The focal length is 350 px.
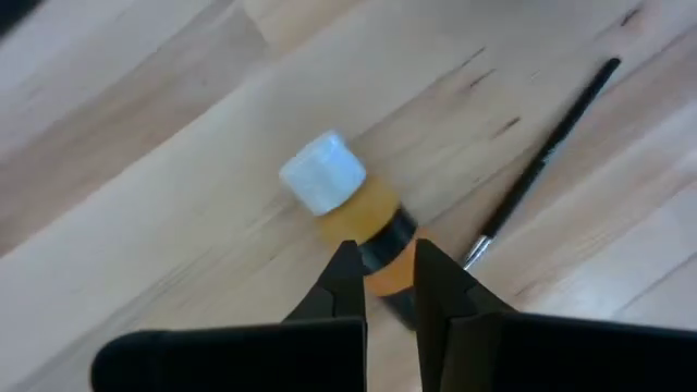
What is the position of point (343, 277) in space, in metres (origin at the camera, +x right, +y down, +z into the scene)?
(-0.002, 0.017, 0.079)

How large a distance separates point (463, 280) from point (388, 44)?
0.105 meters

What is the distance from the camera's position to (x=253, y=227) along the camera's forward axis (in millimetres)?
150

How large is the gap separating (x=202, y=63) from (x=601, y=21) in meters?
0.173

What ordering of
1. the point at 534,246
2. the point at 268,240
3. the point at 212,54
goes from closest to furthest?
the point at 212,54, the point at 268,240, the point at 534,246

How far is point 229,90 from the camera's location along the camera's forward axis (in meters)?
0.136

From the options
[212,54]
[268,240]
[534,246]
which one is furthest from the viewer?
[534,246]

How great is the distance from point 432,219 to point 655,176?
124mm

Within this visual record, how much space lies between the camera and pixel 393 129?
0.496 ft

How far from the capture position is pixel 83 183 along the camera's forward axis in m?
0.134

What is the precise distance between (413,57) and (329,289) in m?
0.110

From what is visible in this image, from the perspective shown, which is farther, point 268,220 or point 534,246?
point 534,246

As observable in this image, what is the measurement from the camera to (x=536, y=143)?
165mm

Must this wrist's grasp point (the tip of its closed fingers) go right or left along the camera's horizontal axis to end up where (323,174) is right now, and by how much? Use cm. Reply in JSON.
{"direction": "left", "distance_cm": 2.1}

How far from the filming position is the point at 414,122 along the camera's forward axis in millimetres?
152

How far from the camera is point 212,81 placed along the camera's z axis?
0.440ft

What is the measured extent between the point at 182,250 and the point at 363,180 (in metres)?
0.081

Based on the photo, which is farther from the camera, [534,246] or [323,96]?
[534,246]

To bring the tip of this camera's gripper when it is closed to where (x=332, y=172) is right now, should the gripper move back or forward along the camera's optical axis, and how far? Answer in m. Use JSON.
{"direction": "forward", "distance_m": 0.029}

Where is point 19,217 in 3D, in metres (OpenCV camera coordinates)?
(-0.126, 0.007, 0.133)

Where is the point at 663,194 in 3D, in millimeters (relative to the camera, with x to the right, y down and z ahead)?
(167, -3, 186)

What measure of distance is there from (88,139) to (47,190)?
25 mm

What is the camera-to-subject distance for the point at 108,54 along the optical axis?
4.95 inches

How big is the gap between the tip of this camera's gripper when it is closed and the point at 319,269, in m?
0.058

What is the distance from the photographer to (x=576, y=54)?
0.520 feet

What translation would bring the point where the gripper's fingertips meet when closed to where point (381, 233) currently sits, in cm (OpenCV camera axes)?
(0.2, -0.5, 3.5)
